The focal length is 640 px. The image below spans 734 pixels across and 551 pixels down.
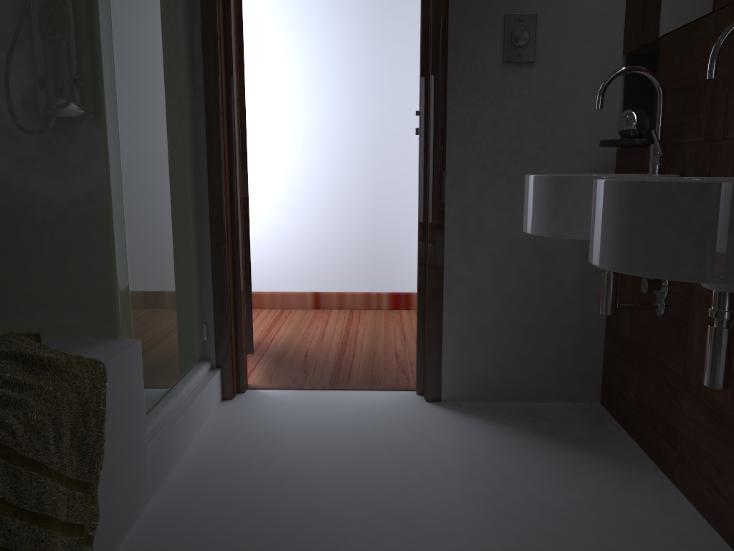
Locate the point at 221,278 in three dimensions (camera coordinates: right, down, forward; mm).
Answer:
(-547, 9, 2385)

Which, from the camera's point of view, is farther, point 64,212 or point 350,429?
point 350,429

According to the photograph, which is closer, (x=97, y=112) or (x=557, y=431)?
(x=97, y=112)

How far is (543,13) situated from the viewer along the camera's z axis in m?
2.19

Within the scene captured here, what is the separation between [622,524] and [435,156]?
1316mm

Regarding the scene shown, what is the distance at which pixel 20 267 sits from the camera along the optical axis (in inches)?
64.4

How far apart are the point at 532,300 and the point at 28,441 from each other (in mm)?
1767

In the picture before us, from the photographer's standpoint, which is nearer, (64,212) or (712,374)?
(712,374)

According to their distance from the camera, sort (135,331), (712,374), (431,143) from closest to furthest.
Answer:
(712,374), (135,331), (431,143)

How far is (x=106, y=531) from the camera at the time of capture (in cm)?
144

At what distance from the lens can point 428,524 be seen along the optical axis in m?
1.61

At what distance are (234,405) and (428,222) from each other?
39.4 inches

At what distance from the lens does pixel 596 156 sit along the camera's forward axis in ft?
7.44

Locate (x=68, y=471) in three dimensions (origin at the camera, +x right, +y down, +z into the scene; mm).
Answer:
(-565, 371, 1203)

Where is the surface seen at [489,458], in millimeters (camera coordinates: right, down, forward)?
(379, 566, 1972)

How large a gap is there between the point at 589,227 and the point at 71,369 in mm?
1280

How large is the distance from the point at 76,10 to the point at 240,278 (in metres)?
1.16

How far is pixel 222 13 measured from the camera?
2285 millimetres

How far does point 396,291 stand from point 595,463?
85.3 inches

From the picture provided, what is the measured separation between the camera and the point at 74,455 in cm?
125

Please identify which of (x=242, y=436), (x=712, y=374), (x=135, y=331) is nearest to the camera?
(x=712, y=374)

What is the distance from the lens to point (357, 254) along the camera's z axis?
3956mm

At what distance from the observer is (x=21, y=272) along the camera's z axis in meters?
1.64
